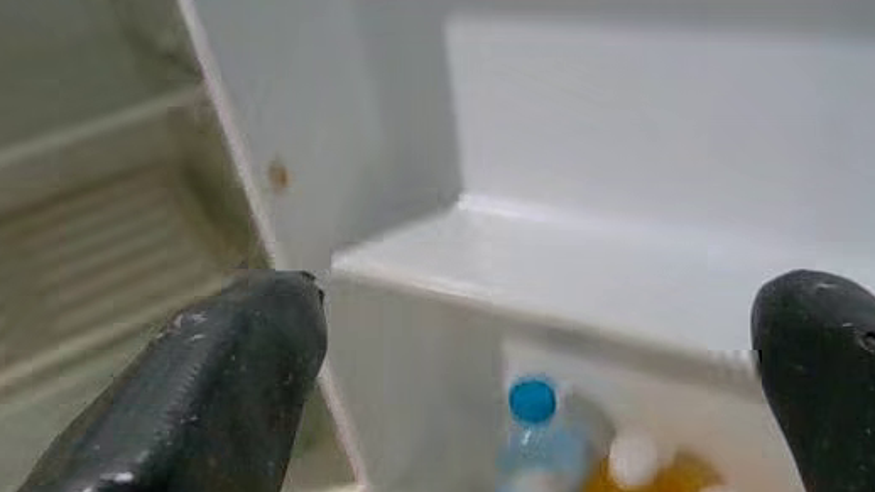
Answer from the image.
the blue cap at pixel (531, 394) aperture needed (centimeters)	2.8
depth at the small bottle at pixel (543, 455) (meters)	0.426
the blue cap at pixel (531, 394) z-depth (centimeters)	41.8
